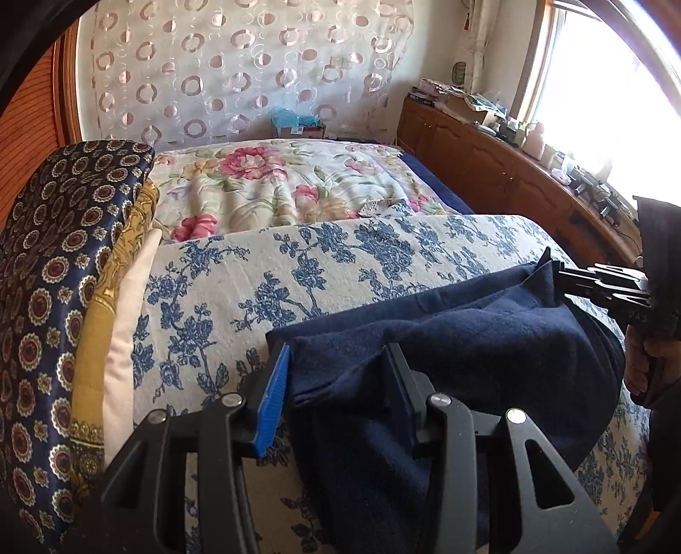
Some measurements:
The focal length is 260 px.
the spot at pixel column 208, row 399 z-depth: 12cm.
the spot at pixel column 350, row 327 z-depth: 14cm.
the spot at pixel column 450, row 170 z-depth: 150cm.
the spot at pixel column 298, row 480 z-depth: 10cm.
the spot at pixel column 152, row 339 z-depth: 14cm.
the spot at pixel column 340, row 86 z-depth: 146cm.
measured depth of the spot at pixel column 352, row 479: 9cm.
